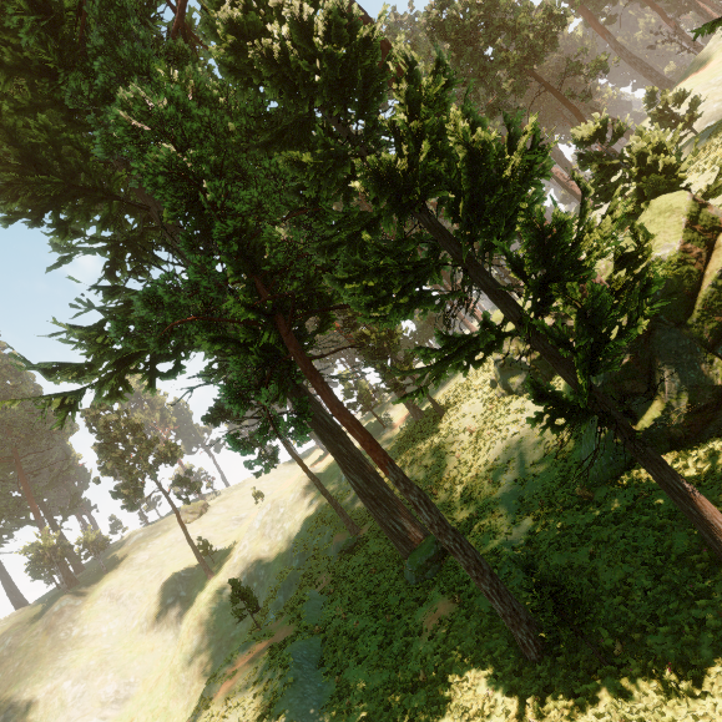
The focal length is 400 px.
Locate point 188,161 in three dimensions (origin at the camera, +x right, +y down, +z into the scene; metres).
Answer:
(-6.42, -7.40, 15.02)

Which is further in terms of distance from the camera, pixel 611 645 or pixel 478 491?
pixel 478 491

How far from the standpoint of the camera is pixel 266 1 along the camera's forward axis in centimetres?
1239

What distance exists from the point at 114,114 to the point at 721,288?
20849mm

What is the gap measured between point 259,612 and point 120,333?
28098 mm

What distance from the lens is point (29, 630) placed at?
49.4m

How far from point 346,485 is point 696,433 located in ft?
97.7

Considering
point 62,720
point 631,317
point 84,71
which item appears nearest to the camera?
point 631,317

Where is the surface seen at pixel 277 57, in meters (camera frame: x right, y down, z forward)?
(-2.37, -8.52, 11.54)

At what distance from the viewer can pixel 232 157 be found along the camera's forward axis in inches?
621

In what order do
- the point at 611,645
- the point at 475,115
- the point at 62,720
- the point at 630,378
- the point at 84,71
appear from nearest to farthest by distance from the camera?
1. the point at 475,115
2. the point at 611,645
3. the point at 630,378
4. the point at 84,71
5. the point at 62,720

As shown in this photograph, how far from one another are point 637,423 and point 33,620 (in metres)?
73.6

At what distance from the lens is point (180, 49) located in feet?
61.1

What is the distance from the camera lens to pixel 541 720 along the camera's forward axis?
1075 cm

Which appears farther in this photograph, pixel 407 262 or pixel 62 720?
pixel 62 720

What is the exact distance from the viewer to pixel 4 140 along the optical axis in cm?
2056

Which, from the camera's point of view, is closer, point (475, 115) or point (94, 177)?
point (475, 115)

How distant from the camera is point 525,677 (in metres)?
12.0

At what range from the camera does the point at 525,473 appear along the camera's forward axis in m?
21.1

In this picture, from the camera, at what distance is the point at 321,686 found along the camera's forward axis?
17.4 m

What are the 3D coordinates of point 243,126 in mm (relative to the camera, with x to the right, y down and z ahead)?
(-4326, -8587, 14919)

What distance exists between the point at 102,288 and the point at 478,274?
23.8 m

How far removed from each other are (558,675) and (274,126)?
19470 millimetres
